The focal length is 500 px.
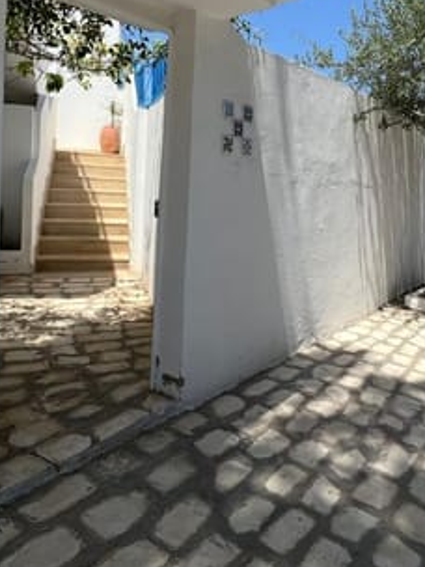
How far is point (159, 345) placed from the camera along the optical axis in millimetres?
3586

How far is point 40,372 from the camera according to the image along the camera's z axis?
4.02 meters

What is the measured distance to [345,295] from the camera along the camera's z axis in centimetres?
539

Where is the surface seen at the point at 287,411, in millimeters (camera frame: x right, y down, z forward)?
(524, 815, 3573)

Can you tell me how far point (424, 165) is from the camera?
718cm

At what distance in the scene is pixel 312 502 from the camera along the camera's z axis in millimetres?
2681

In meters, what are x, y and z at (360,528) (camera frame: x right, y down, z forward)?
(0.70, 1.09, 2.53)

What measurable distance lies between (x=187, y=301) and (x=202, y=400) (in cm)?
72

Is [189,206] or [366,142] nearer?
[189,206]

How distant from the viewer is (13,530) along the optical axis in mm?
2460

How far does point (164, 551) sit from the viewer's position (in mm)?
2358

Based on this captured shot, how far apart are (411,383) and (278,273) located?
1370 mm

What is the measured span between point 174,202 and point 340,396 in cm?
187

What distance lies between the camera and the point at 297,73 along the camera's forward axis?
160 inches

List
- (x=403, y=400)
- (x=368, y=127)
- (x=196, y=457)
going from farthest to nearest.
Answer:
1. (x=368, y=127)
2. (x=403, y=400)
3. (x=196, y=457)

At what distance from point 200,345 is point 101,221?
16.6 feet

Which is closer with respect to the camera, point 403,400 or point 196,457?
point 196,457

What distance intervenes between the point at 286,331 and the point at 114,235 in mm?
4390

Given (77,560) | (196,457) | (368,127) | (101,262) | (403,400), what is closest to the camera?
(77,560)

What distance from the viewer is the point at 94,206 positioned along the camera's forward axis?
8.25 metres

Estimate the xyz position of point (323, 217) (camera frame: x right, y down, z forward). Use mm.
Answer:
(1076, -662, 4733)

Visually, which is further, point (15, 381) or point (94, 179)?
point (94, 179)

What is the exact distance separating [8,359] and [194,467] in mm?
2042
